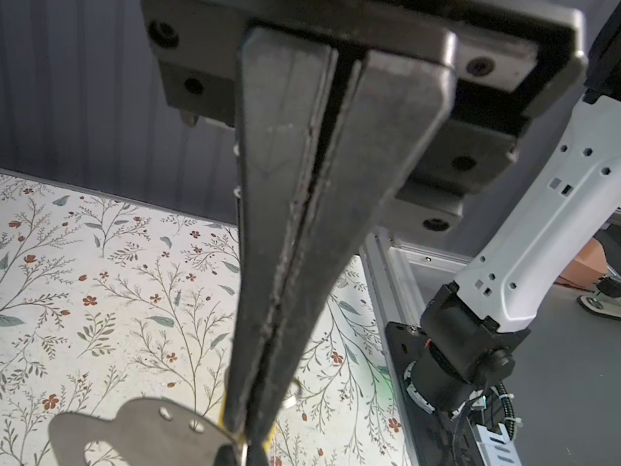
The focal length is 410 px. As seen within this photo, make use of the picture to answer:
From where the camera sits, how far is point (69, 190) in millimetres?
598

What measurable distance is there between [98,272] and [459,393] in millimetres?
451

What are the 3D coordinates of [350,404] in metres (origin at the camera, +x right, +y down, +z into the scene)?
(0.041, 0.183, 0.479)

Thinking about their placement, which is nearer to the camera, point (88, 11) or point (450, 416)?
point (450, 416)

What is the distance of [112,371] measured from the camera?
0.402 meters

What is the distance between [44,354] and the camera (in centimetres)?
38.7

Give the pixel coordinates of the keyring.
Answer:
(140, 438)

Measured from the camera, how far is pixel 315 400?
1.530 feet

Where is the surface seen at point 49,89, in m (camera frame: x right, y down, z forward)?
(-0.417, -0.216, 0.588)

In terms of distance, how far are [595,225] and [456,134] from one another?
0.331 meters

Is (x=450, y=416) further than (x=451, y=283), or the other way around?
(x=450, y=416)

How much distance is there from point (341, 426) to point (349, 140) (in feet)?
1.398

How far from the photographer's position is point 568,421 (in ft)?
1.904

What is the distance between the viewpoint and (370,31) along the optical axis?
3.52 inches

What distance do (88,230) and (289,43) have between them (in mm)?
561

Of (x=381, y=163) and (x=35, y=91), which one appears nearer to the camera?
(x=381, y=163)

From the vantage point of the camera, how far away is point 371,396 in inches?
19.69

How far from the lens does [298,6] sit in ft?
0.292
